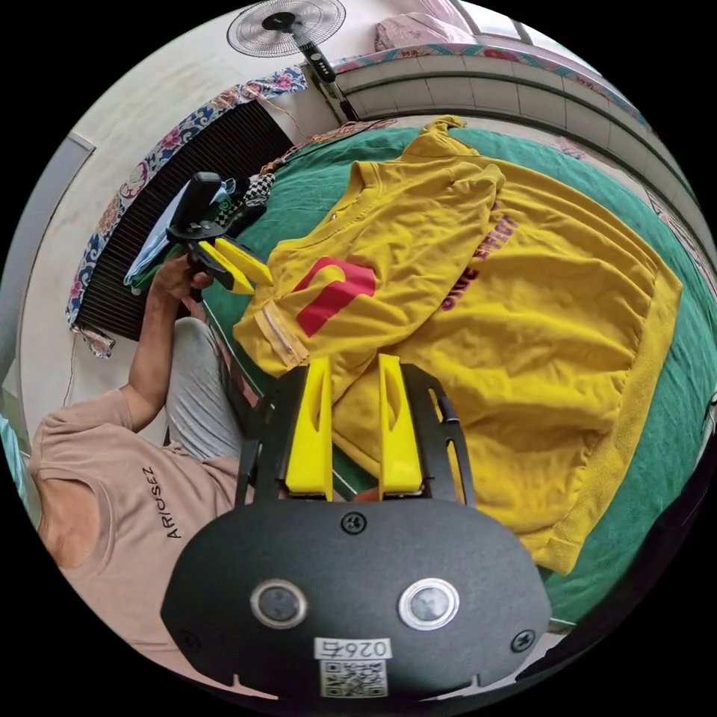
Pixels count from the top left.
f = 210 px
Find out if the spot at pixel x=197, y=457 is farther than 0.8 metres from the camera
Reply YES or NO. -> NO.
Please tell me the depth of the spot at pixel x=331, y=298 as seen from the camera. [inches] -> 10.6
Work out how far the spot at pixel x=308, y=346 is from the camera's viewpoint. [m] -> 0.280
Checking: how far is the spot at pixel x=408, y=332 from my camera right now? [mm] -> 236
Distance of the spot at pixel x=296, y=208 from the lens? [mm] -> 472
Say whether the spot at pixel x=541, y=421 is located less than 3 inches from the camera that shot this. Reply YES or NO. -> NO.
